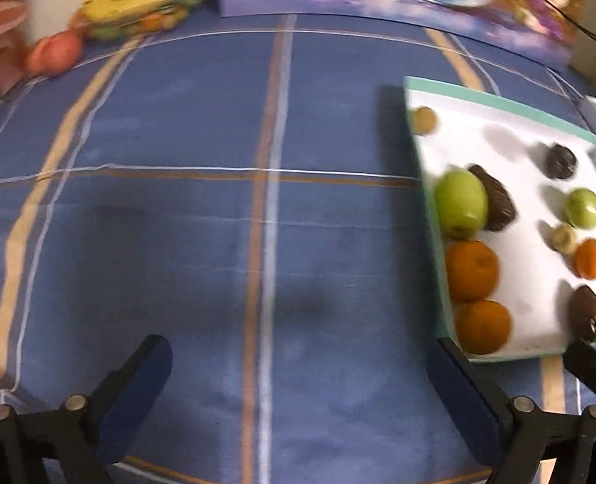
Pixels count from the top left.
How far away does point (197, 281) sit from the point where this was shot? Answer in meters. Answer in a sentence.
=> Point (197, 281) sits 0.182 meters from the camera.
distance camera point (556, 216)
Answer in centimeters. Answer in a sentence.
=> Measured from the camera, point (556, 216) is 20.3 centimeters away.
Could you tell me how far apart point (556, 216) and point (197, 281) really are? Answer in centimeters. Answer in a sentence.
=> Taking depth into account, point (556, 216) and point (197, 281) are 29.9 centimeters apart.
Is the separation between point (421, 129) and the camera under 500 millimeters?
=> Yes.
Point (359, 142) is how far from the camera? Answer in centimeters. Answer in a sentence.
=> The z-distance from the camera to point (359, 142) is 23.0 centimeters.
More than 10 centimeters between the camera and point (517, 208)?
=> Yes.
